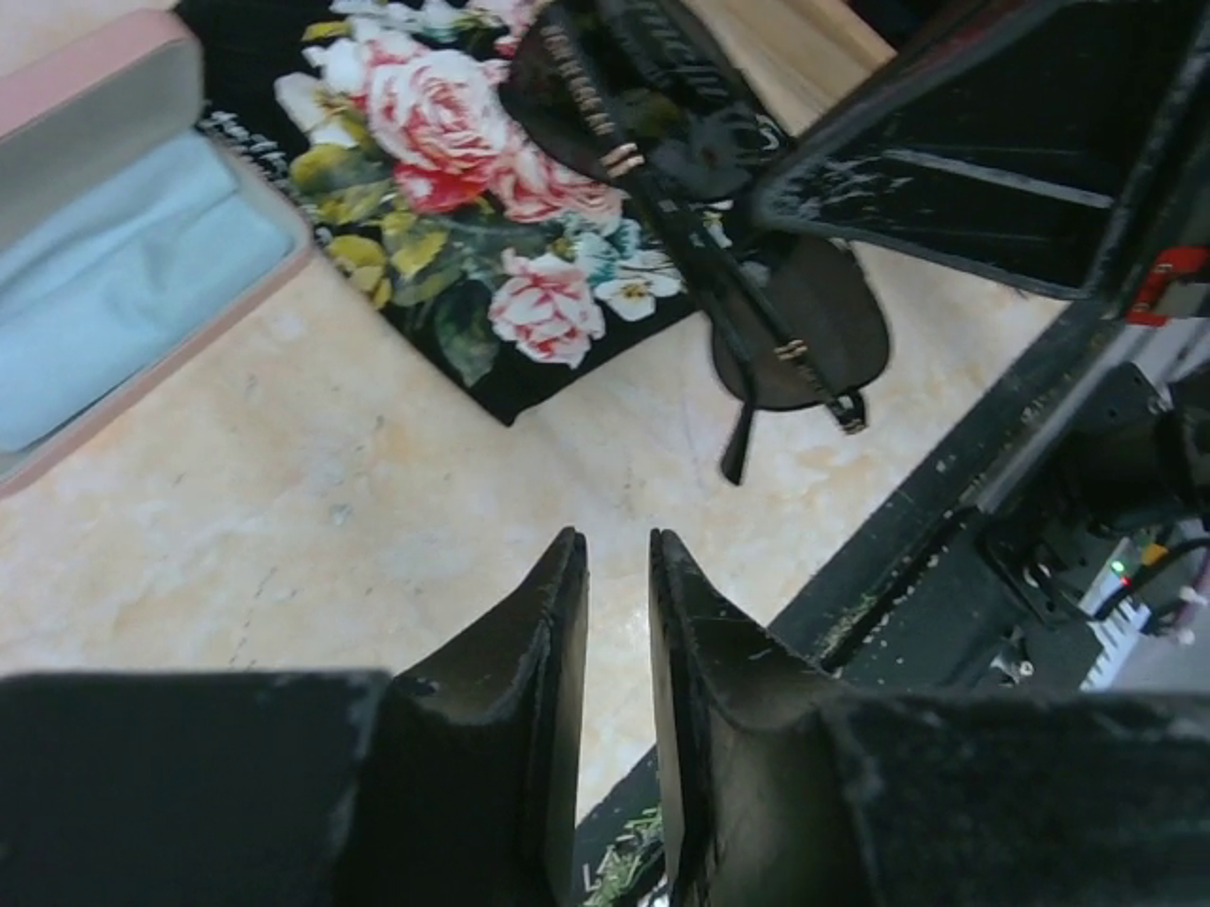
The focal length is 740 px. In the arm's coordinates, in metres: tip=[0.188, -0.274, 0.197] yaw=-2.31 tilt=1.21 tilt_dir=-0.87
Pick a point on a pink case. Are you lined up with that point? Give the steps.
Pink case: pixel (127, 76)
Going straight down, the gripper lands at: (484, 627)
Offset right in the picture ≈ -0.142 m
Offset up in the picture ≈ 0.167 m
Picture right, in the arm's axes = (cos(yaw), sin(yaw)) = (cos(-2.31), sin(-2.31)) = (-0.674, -0.739)
Picture up, in the arm's axes = (-sin(yaw), cos(yaw)) = (0.739, -0.674)
Move = offset right × picture right + offset up × picture up = -0.142 × (-0.674, -0.739) + 0.167 × (0.739, -0.674) = (0.219, -0.008) m
Goal = tip + move = (0.188, -0.274) + (0.219, -0.008) = (0.407, -0.282) m
Distance to move = √(0.219² + (-0.008)²) = 0.219 m
Lined up (within 0.02 m)? 0.219 ≥ 0.02, so no
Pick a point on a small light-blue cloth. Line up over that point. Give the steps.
Small light-blue cloth: pixel (133, 265)
Going straight down, the gripper lands at: (484, 627)
Offset right in the picture ≈ -0.154 m
Offset up in the picture ≈ 0.136 m
Picture right, in the arm's axes = (cos(yaw), sin(yaw)) = (cos(-2.31), sin(-2.31)) = (-0.674, -0.739)
Picture up, in the arm's axes = (-sin(yaw), cos(yaw)) = (0.739, -0.674)
Move = offset right × picture right + offset up × picture up = -0.154 × (-0.674, -0.739) + 0.136 × (0.739, -0.674) = (0.204, 0.022) m
Goal = tip + move = (0.188, -0.274) + (0.204, 0.022) = (0.392, -0.252) m
Distance to move = √(0.204² + 0.022²) = 0.205 m
Lined up already (within 0.02 m)? 0.205 ≥ 0.02, so no
